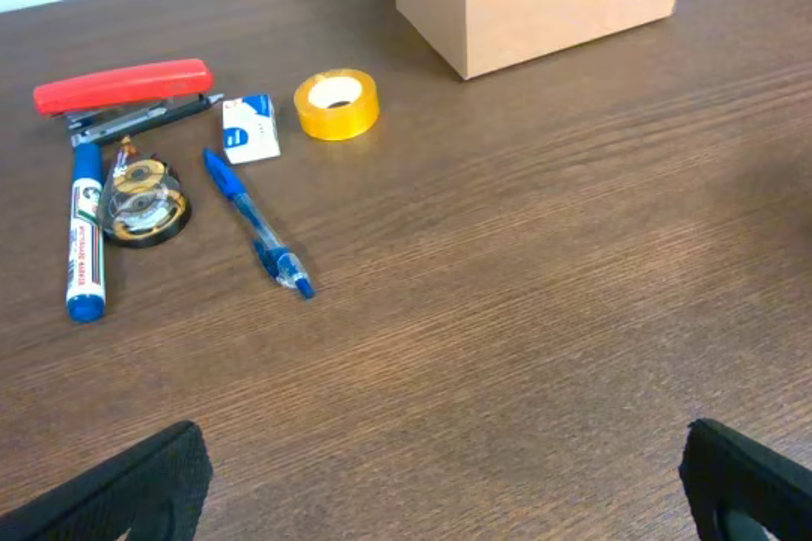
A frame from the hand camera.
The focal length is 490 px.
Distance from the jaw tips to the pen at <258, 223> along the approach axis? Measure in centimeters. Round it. 18 centimeters.
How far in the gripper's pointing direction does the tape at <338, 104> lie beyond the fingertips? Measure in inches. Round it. 10 inches.
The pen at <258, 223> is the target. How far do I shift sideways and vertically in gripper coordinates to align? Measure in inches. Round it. Left: 4 inches; down: 1 inch.
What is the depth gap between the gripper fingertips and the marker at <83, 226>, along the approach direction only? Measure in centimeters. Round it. 18 centimeters.
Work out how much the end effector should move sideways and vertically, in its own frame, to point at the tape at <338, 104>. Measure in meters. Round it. Left: 0.07 meters; up: 0.03 meters.
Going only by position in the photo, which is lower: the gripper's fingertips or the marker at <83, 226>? The gripper's fingertips are lower in the photo.
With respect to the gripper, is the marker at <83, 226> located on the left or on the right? Left.
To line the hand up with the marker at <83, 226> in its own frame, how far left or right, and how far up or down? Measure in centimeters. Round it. Left: 20 centimeters; down: 2 centimeters.
